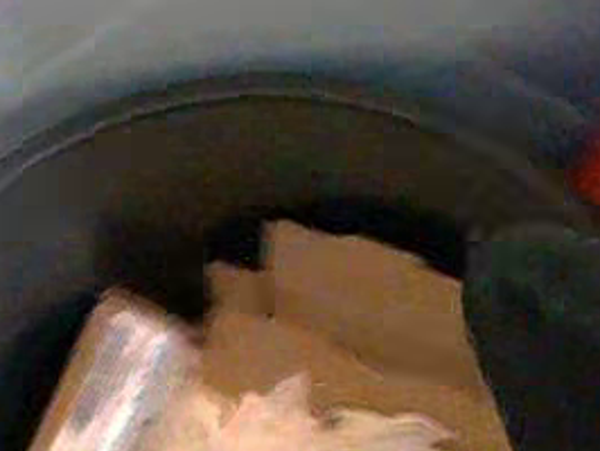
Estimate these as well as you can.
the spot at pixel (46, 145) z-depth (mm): 305
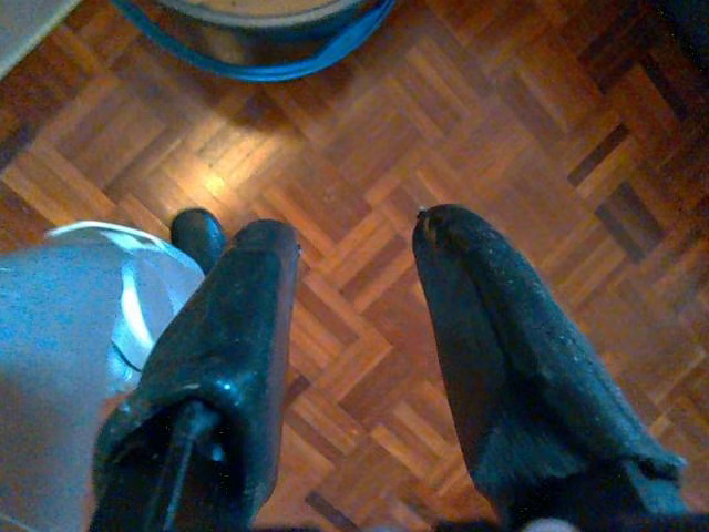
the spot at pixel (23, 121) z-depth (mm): 584
